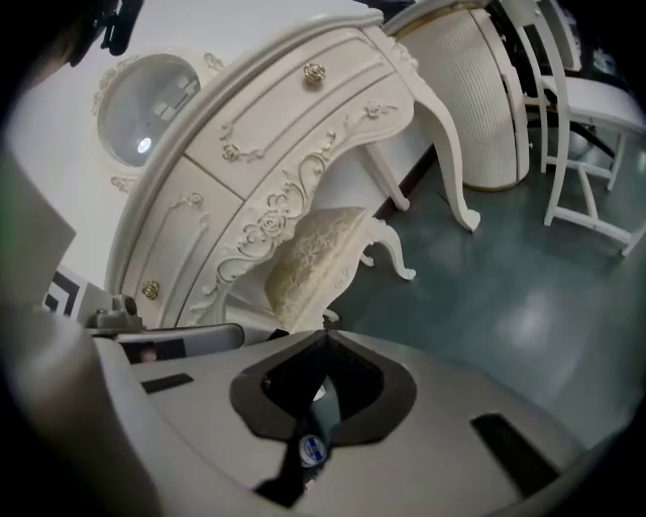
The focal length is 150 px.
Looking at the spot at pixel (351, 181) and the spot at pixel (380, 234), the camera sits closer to the spot at pixel (380, 234).
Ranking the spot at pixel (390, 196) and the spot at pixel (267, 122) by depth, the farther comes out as the spot at pixel (390, 196).
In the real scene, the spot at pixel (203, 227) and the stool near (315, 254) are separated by 23 cm, point to point.
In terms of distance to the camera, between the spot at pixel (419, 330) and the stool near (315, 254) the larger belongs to the spot at pixel (419, 330).
